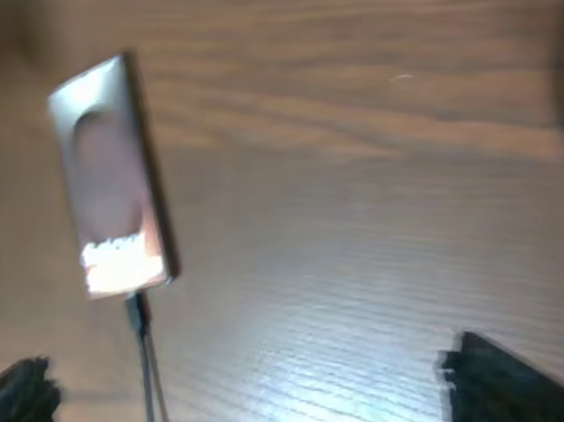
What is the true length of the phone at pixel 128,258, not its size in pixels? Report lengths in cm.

16.0 centimetres

